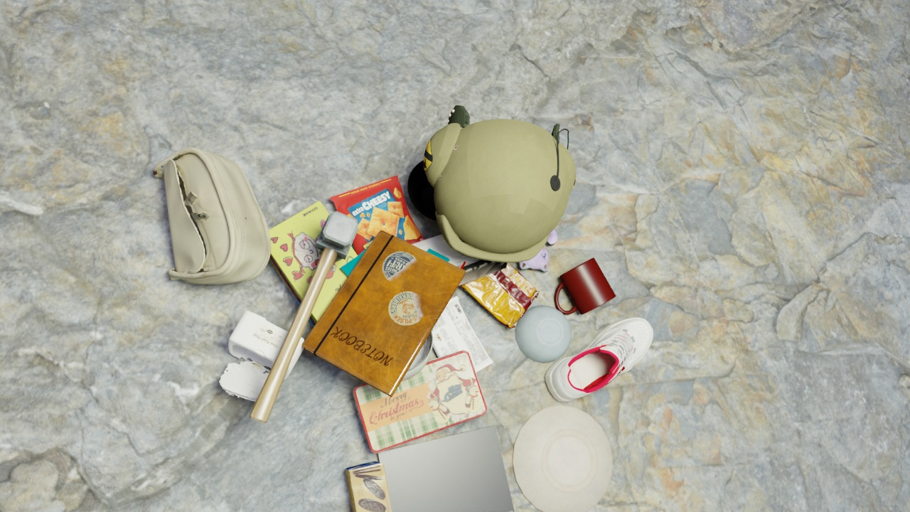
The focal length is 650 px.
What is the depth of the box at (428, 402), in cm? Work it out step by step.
Edge pixels: (360, 421), (478, 379)
Real span ≈ 20.7 cm
Span in pixels = √((478 - 360)² + (421 - 379)²) = 125 px
Distance = focal length · real span / span in pixels = 650 · 20.7 / 125 = 107.6 cm
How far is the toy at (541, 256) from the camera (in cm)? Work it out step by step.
Edge pixels: (519, 268), (557, 232)
Real span ≈ 9.8 cm
Span in pixels = √((557 - 519)² + (268 - 232)²) = 52 px
Distance = focal length · real span / span in pixels = 650 · 9.8 / 52 = 122.5 cm
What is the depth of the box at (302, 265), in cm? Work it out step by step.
Edge pixels: (271, 228), (325, 310)
Real span ≈ 16.4 cm
Span in pixels = √((325 - 271)² + (310 - 228)²) = 98 px
Distance = focal length · real span / span in pixels = 650 · 16.4 / 98 = 108.8 cm
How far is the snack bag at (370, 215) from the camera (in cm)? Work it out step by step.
Edge pixels: (334, 209), (402, 187)
Real span ≈ 12.6 cm
Span in pixels = √((402 - 334)² + (209 - 187)²) = 71 px
Distance = focal length · real span / span in pixels = 650 · 12.6 / 71 = 115.4 cm
